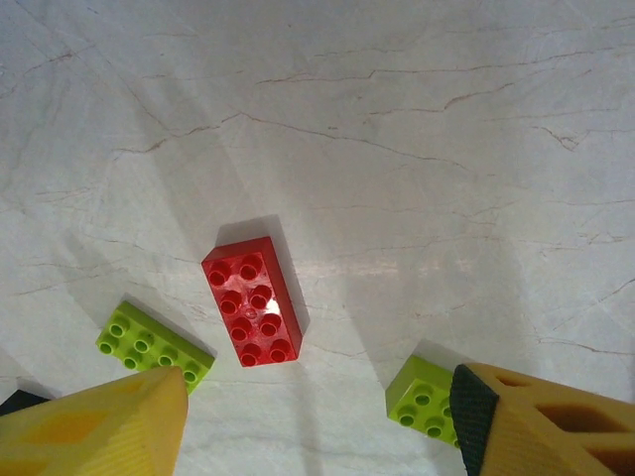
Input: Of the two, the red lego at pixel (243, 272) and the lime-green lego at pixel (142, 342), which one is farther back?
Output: the lime-green lego
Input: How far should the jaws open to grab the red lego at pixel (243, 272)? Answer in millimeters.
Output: 35 millimetres
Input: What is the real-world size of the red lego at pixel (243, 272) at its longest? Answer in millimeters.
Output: 64 millimetres
